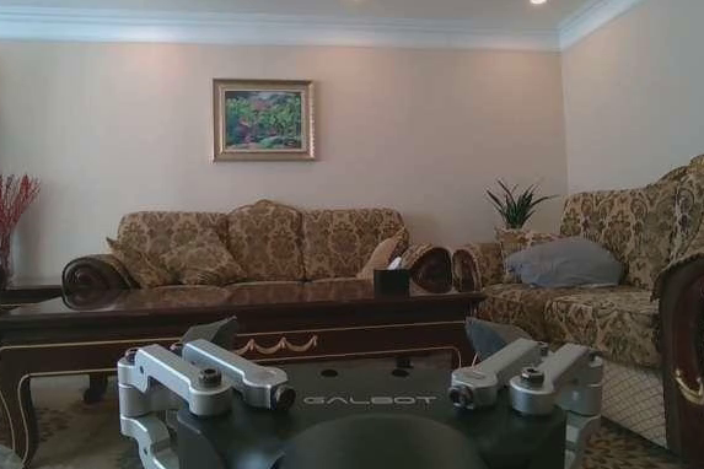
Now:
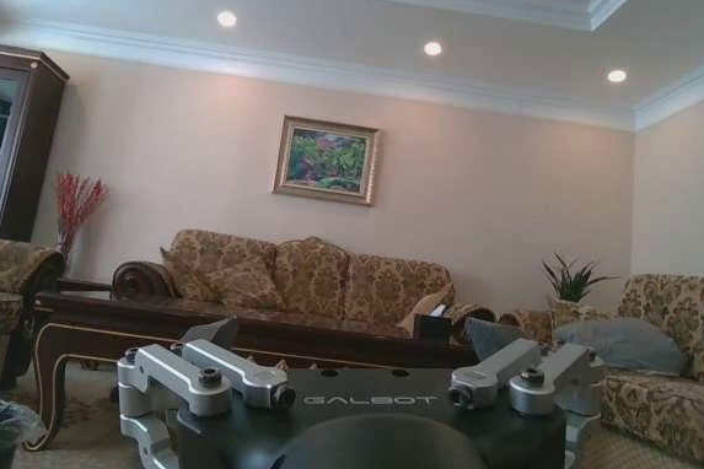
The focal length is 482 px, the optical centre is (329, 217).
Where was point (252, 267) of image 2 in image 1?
[206, 240]
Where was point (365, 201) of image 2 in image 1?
[308, 157]
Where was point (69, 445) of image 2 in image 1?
[50, 460]
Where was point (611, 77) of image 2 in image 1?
[533, 0]
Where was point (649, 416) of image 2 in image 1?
[595, 331]
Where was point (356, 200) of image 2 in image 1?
[300, 156]
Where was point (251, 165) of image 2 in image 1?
[186, 135]
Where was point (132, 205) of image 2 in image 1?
[67, 196]
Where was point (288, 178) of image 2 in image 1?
[227, 144]
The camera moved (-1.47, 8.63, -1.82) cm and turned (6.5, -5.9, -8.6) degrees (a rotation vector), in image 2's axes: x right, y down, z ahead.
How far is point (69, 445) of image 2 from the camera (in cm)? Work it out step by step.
In image 1: (50, 460)
Lens distortion: small
Corrected for the turn = (50, 460) rotated by (-6.5, 5.9, 8.6) degrees = (62, 474)
Disparity in y = 474 − 445 = 29 px
Pixels from centre = 474 − 217 = 257 px
Depth = (focal length × move down − pixels from centre × move ahead) / disparity = (482 × 8.63 − 257 × (-1.82)) / 29 = (4159.66 − (-467.74)) / 29 = 4627.4 / 29 = 159.6 cm
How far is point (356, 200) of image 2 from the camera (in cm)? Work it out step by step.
In image 1: (300, 156)
Lens distortion: small
Corrected for the turn = (300, 156) rotated by (-6.5, 5.9, 8.6) degrees = (355, 211)
Disparity in y = 211 − 200 = 11 px
Pixels from centre = 211 − 217 = -6 px
Depth = (focal length × move down − pixels from centre × move ahead) / disparity = (482 × 8.63 − (-6) × (-1.82)) / 11 = (4159.66 − 10.92) / 11 = 4148.74 / 11 = 377.2 cm
